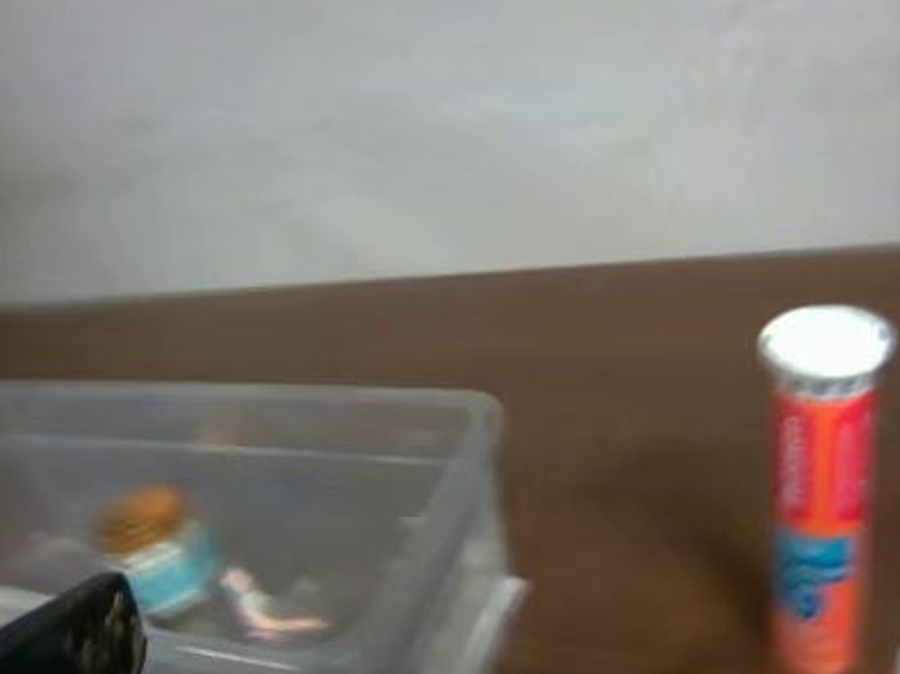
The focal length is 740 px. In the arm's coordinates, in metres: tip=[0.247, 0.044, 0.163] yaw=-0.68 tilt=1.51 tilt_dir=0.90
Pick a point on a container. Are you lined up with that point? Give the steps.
Container: pixel (447, 549)
Going straight down, the gripper lands: below the picture
Error right in the picture ≈ -0.036 m
Error up in the picture ≈ 0.111 m
Picture right, in the arm's axes = (cos(yaw), sin(yaw)) = (cos(-0.68), sin(-0.68)) = (0.778, -0.629)
Picture up, in the arm's axes = (-sin(yaw), cos(yaw)) = (0.629, 0.778)
Move = error right · picture right + error up · picture up = -0.036 · (0.778, -0.629) + 0.111 · (0.629, 0.778) = (0.042, 0.109) m
Goal = tip + move = (0.247, 0.044) + (0.042, 0.109) = (0.289, 0.153) m
Distance to move = √(0.042² + 0.109²) = 0.117 m
Lined up (within 0.02 m)? 0.117 ≥ 0.02, so no
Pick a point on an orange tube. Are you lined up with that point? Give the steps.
Orange tube: pixel (823, 492)
Going straight down, the gripper lands: below the picture
Error right in the picture ≈ 0.082 m
Error up in the picture ≈ 0.110 m
Picture right, in the arm's axes = (cos(yaw), sin(yaw)) = (cos(-0.68), sin(-0.68)) = (0.778, -0.629)
Picture up, in the arm's axes = (-sin(yaw), cos(yaw)) = (0.629, 0.778)
Move = error right · picture right + error up · picture up = 0.082 · (0.778, -0.629) + 0.110 · (0.629, 0.778) = (0.133, 0.034) m
Goal = tip + move = (0.247, 0.044) + (0.133, 0.034) = (0.380, 0.078) m
Distance to move = √(0.133² + 0.034²) = 0.137 m
Lined up (within 0.02 m)? 0.137 ≥ 0.02, so no
